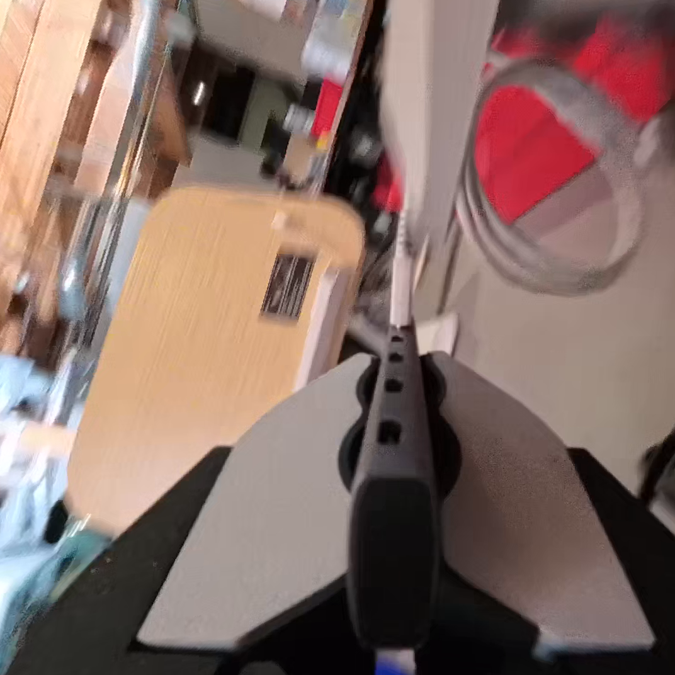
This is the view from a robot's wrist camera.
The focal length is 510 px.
### Is the spot at pixel (316, 337) farther from the camera than the spot at pixel (311, 140)?
nope

### How far from the camera would you say the spot at pixel (175, 449) is in m? Reply in plain English.
The scene depth at the spot at pixel (175, 449) is 0.469 m.

### Which of the two, the slim dark grey hub located at (391, 485) or the spot at pixel (594, 273), is further from the camera? Reply in plain English.
Of the slim dark grey hub located at (391, 485) and the spot at pixel (594, 273), the one with the larger depth is the spot at pixel (594, 273).

### Quick sanity check: the red bin located at (536, 151) more than 0.58 m out from the camera?
nope

